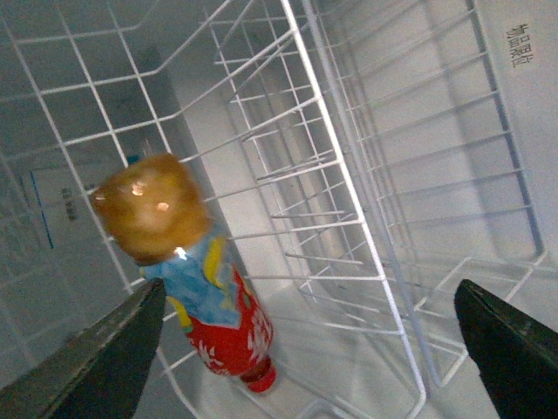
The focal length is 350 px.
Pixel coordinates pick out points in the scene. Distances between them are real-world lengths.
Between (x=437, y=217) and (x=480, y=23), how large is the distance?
0.21m

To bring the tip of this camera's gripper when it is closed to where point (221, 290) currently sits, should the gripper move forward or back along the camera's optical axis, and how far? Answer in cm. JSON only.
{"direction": "forward", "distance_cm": 13.7}

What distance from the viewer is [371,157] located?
1.578 feet

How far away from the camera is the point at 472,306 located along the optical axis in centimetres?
9.1

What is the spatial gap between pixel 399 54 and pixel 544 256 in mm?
272

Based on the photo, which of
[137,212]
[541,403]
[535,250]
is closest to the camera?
[541,403]

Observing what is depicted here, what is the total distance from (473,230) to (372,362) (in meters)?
0.20

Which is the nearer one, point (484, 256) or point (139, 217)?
point (139, 217)

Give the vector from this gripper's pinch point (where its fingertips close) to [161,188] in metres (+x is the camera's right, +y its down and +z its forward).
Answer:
(-0.081, -0.038, 0.115)

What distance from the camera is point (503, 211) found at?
37.2cm

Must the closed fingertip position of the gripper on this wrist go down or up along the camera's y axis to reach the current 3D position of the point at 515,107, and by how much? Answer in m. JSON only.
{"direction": "up", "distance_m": 0.126}

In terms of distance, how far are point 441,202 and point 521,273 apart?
11.3 cm

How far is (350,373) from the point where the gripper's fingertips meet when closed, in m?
0.25

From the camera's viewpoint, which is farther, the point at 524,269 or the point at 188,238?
the point at 524,269

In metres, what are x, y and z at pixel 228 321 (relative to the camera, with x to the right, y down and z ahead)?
(-0.035, 0.075, 0.242)

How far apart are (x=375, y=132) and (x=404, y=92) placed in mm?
64

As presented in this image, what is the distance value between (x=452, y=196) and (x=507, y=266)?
0.316ft

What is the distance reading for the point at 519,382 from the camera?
0.08m

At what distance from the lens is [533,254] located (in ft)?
1.17

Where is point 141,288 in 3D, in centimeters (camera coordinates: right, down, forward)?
(-3.7, 2.0, 9.3)

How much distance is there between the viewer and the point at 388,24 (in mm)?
410

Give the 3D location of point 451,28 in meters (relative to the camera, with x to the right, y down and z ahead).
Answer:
(0.179, -0.193, 0.358)

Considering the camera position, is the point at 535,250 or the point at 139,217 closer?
the point at 139,217

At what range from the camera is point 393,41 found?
1.351 ft

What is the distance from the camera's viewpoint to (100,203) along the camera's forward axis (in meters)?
0.21

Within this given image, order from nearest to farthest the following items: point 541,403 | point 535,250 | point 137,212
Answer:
1. point 541,403
2. point 137,212
3. point 535,250

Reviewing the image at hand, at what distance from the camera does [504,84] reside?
337 mm
